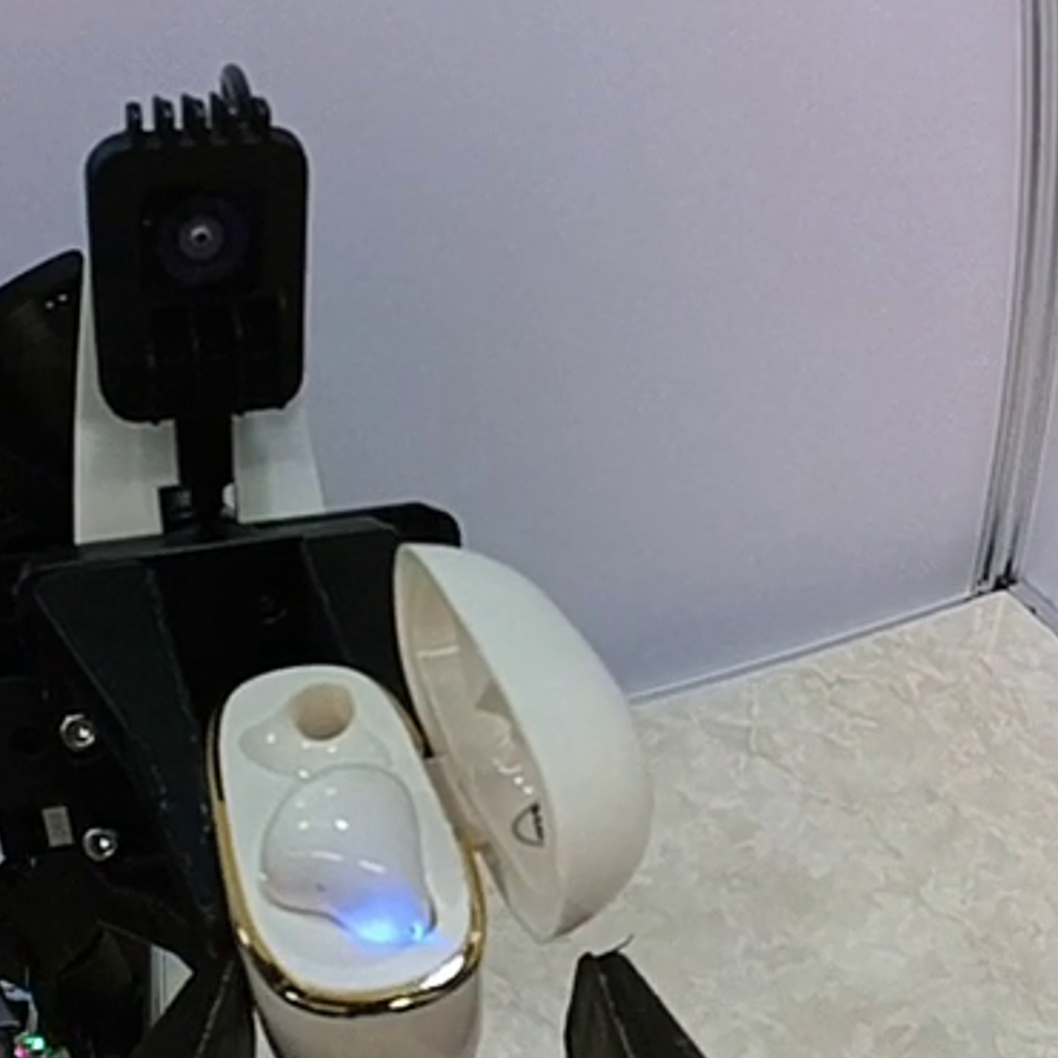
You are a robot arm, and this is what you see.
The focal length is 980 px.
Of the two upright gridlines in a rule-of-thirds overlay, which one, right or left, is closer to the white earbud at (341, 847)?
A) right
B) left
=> B
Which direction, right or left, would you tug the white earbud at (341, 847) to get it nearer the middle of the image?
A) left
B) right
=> B
